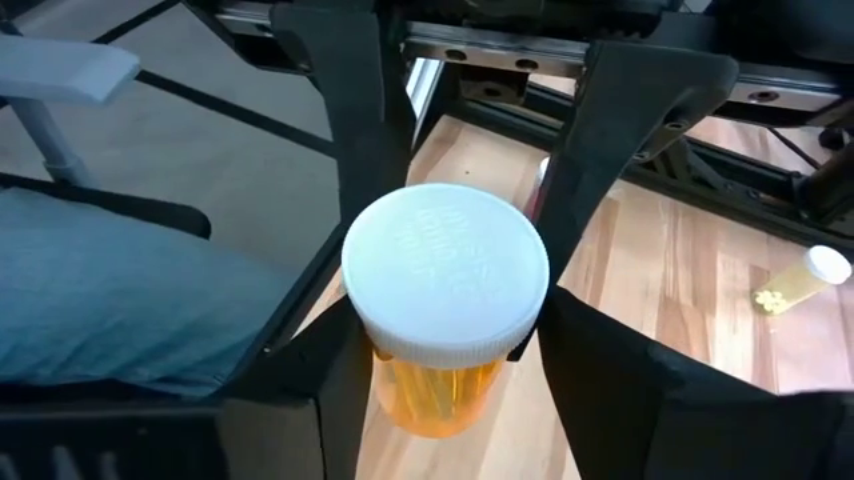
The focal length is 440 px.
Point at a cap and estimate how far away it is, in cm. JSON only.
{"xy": [446, 262], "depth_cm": 9.0}
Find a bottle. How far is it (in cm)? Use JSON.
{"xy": [822, 268], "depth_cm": 29.1}
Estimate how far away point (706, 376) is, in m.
0.064
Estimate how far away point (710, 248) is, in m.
0.366
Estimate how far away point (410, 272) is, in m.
0.089
